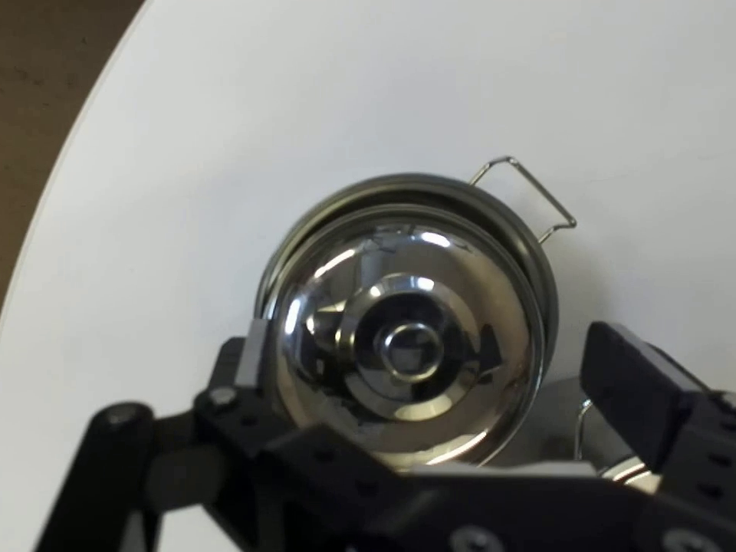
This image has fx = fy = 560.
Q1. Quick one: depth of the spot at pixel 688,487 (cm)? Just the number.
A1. 9.0

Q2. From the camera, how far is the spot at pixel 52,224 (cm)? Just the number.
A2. 20.8

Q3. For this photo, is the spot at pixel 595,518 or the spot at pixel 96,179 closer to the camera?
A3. spot at pixel 595,518

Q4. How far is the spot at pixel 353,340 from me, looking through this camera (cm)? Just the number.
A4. 16.4

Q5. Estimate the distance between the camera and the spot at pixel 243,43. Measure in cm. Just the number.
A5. 20.2

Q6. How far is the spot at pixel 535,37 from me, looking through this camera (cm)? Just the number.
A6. 21.0

